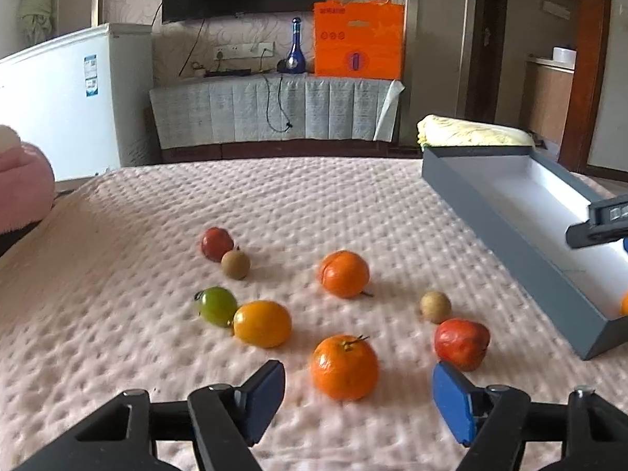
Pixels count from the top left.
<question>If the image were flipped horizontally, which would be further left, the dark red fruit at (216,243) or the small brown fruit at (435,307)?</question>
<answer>The small brown fruit.</answer>
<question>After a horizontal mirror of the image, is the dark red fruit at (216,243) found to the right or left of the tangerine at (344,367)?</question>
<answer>Right.</answer>
